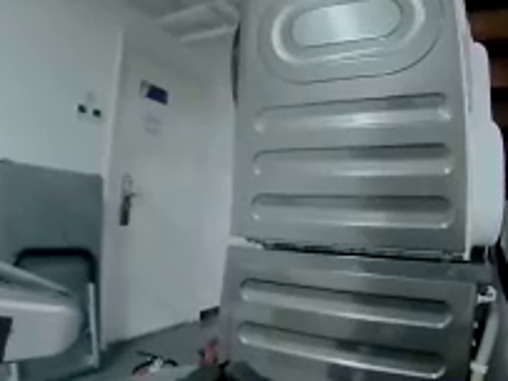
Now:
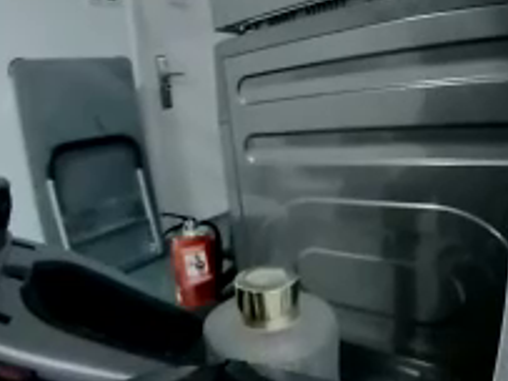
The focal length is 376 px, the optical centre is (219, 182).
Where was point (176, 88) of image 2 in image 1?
[135, 208]
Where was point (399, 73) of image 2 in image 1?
[359, 308]
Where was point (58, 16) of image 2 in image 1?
[46, 122]
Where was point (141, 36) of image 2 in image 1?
[114, 154]
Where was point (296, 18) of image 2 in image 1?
[295, 252]
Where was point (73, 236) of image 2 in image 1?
hidden
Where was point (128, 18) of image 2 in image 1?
[107, 136]
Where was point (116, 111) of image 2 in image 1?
[82, 225]
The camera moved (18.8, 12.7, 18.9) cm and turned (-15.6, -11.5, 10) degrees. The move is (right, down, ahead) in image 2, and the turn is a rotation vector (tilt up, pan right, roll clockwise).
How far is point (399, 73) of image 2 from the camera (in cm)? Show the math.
In image 1: (359, 308)
Lens distortion: too large to triangulate
Estimated depth ≈ 41.6 cm
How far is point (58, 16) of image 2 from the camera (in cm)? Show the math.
In image 1: (46, 122)
Lens distortion: too large to triangulate
Estimated depth ≈ 175.9 cm
